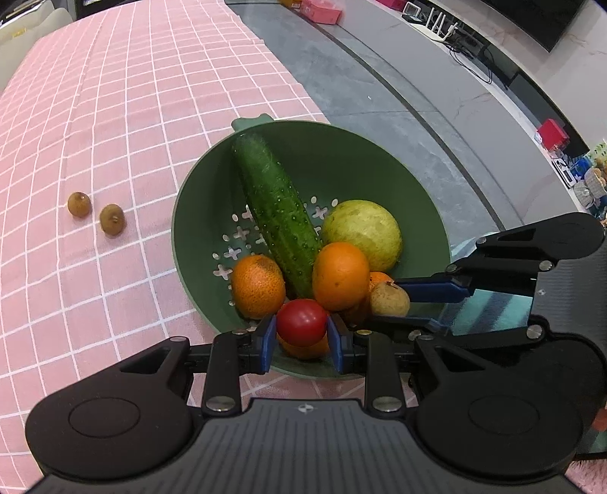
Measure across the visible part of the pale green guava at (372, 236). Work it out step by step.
Actual size ≈ 6.8 cm
Edges: (330, 212), (401, 253)
Apparent size = √((401 - 330)² + (253 - 212)²) = 82 px
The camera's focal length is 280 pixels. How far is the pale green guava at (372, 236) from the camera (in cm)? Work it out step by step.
Depth = focal length · actual size / apparent size = 280 · 6.8 / 82 = 23.2 cm
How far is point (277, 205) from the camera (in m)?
0.195
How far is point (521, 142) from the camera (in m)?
0.918
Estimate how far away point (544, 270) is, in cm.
10.1
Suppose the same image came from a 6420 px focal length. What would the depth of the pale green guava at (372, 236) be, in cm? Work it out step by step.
Depth = focal length · actual size / apparent size = 6420 · 6.8 / 82 = 532.4 cm
